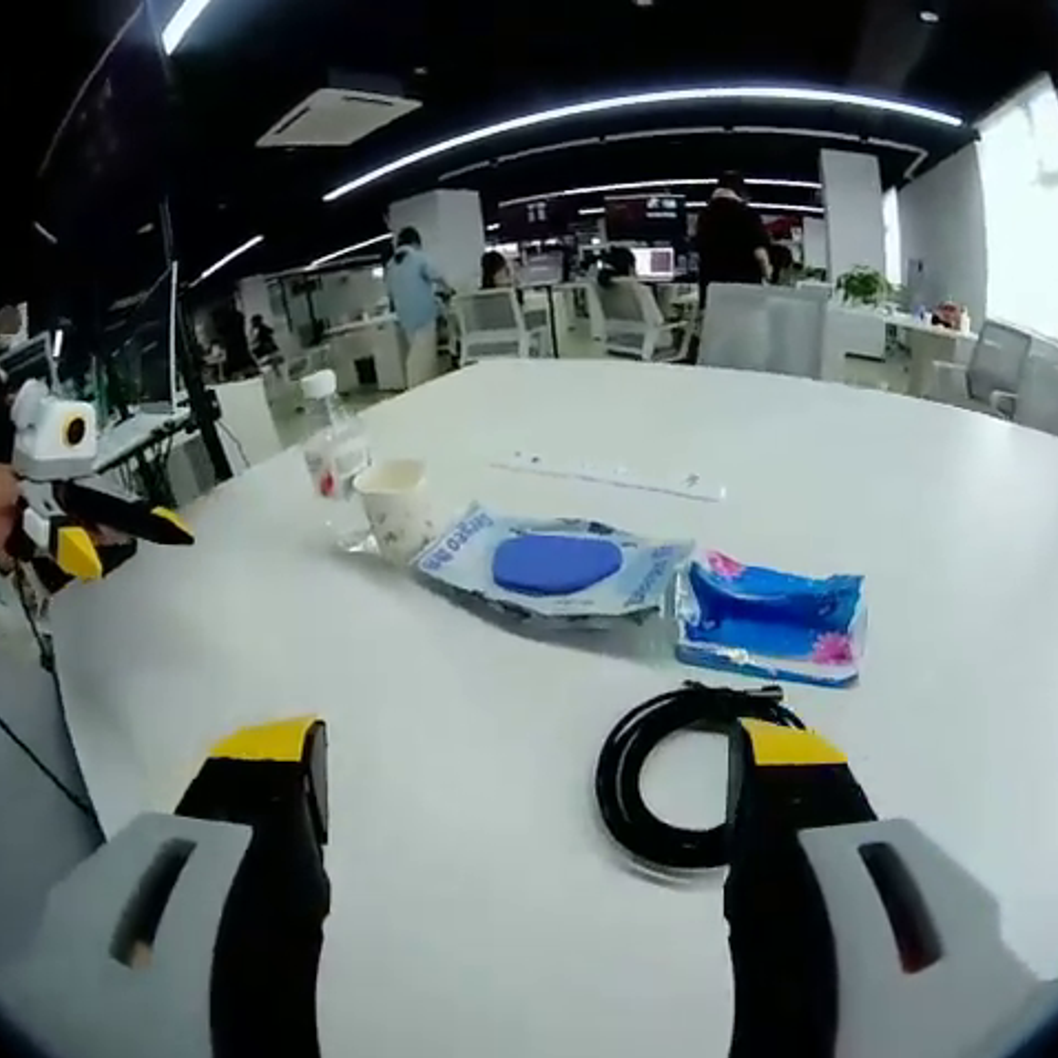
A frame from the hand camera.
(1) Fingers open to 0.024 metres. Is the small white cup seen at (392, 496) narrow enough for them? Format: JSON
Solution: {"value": false}
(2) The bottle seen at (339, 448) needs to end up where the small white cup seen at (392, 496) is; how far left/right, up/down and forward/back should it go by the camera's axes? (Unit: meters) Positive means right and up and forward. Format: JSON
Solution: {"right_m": 0.06, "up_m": -0.04, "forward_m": -0.02}
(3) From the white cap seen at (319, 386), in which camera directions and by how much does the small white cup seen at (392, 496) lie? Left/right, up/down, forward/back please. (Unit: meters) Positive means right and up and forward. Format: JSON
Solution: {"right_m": 0.07, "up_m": -0.10, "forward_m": 0.00}
